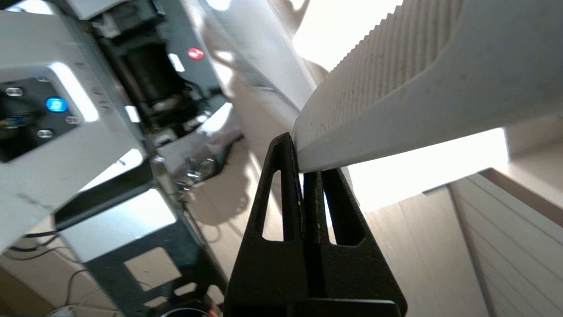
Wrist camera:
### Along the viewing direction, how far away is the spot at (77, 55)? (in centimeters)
33 cm

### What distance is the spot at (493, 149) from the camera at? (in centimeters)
27 cm

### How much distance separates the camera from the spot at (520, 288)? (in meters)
0.97 m

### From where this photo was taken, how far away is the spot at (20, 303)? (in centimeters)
120 cm

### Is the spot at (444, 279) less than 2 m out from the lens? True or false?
true

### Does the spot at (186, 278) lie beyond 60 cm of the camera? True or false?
false

